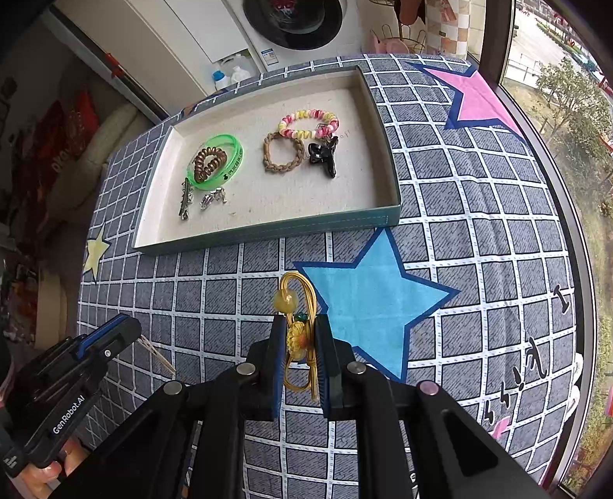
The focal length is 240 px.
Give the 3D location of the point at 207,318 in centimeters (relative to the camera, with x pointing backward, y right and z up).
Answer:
(-21.6, -9.8, -6.8)

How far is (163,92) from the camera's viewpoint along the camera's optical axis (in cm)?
81.0

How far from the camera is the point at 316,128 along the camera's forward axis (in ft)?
0.772

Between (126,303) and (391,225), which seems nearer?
(391,225)

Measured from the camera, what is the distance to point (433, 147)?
20.4 cm

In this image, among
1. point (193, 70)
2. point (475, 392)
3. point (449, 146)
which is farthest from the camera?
point (193, 70)

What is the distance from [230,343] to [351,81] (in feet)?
1.096

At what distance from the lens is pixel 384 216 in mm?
177

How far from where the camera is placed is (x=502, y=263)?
157 millimetres

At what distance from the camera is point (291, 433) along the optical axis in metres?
0.162

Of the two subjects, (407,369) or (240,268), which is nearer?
(407,369)

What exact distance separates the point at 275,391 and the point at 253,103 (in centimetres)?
33.8

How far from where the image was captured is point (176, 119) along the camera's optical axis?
35.6 cm

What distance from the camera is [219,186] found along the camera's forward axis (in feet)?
0.847

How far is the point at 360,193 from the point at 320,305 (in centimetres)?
10.4

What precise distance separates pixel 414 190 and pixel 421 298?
0.315ft

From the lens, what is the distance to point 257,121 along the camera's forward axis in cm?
28.0

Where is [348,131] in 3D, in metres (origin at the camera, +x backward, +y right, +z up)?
(-0.234, 0.045, 0.127)

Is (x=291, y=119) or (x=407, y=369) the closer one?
(x=407, y=369)

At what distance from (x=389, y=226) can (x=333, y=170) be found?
2.85 inches

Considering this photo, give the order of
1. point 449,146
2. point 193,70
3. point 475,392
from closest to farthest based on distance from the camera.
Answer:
point 475,392 → point 449,146 → point 193,70

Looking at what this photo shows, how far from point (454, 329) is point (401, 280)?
61mm

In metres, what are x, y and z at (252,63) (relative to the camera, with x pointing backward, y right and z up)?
(-1.059, -0.298, 1.083)
